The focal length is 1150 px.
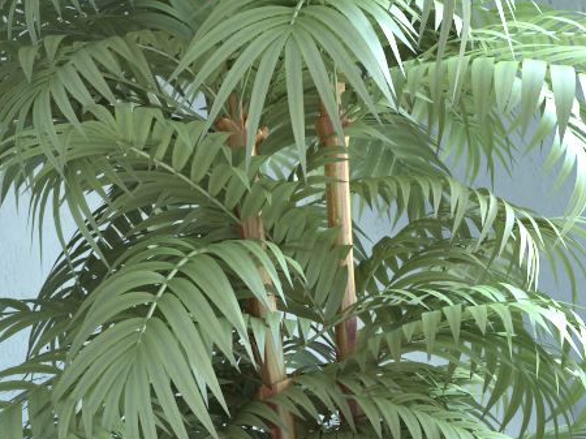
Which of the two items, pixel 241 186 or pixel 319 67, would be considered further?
pixel 241 186

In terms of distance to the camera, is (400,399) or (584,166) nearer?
(584,166)

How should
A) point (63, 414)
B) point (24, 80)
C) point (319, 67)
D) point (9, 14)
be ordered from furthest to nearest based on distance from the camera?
1. point (9, 14)
2. point (24, 80)
3. point (63, 414)
4. point (319, 67)

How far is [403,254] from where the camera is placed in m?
1.31

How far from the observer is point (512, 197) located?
234 centimetres

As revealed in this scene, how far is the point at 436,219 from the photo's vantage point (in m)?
1.27

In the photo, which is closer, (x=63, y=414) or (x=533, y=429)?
(x=63, y=414)

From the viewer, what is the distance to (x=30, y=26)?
1.05 m

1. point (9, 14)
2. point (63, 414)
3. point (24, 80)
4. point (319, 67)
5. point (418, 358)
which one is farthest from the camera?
point (418, 358)

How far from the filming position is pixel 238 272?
3.10 ft

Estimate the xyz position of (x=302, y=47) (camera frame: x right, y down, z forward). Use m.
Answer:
(0.01, -0.11, 0.78)

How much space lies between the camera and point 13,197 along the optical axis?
2.15 metres

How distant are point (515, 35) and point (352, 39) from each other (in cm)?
52

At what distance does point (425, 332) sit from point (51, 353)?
0.33 metres

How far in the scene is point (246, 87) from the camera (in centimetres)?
117

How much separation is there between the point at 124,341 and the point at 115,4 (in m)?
0.56

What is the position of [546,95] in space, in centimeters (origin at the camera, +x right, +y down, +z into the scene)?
(22, -11, 101)

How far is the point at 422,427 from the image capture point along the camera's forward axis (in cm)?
108

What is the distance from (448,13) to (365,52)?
67mm

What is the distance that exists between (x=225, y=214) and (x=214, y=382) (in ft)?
0.80

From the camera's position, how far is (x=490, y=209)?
120cm

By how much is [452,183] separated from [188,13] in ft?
1.07

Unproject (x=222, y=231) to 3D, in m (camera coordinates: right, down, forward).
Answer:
(-0.07, 0.01, 1.13)
